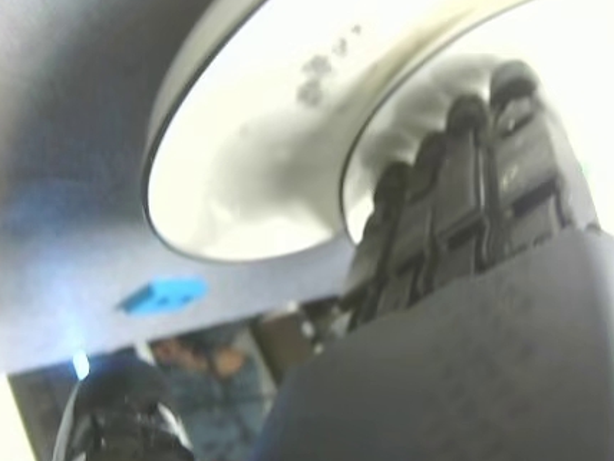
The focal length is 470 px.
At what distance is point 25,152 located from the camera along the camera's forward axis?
133 mm

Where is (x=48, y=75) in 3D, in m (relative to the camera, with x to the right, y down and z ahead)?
(-0.058, -0.035, 0.113)

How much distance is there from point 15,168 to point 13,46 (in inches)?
1.70

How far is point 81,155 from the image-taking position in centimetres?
14.4

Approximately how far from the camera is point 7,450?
1.453ft

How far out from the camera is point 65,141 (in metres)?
0.135

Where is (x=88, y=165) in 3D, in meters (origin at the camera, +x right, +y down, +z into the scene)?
(-0.065, -0.019, 0.150)

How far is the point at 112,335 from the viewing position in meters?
0.311

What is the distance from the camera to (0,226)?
0.514ft

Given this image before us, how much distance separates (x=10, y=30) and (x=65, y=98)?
0.023 meters

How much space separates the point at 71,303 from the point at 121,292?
0.076 ft

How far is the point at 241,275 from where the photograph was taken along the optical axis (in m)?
0.329

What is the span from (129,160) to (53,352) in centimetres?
18.4

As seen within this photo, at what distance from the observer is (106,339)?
31.2 cm

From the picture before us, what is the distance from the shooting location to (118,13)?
10.6cm

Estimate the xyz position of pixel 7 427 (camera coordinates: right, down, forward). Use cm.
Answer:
(-26.5, 17.6, 45.2)
